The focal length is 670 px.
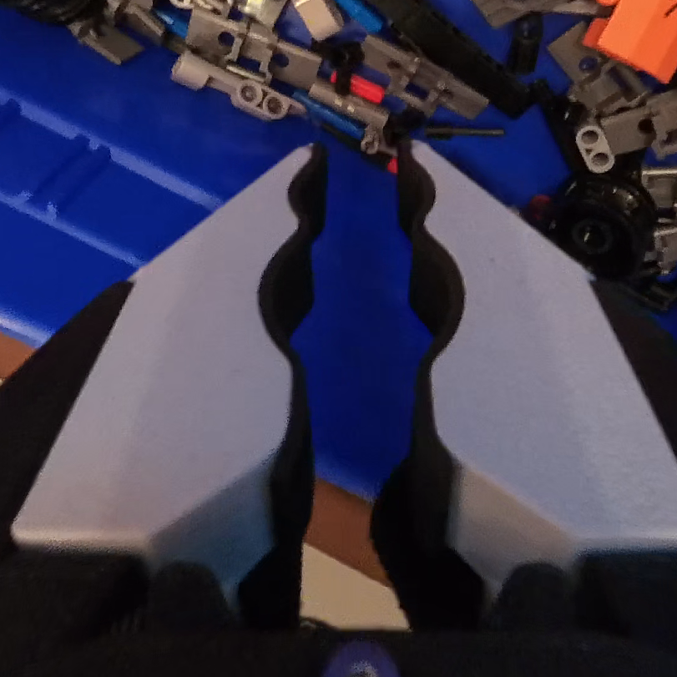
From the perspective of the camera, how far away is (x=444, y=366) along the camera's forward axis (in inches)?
3.23

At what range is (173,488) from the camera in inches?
2.82

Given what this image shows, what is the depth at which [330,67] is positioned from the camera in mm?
177

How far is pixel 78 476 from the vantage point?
0.241ft

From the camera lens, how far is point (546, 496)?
70 mm

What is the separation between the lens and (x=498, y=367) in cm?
8.2

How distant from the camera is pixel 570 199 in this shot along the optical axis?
0.190 metres

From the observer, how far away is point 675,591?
0.206 feet
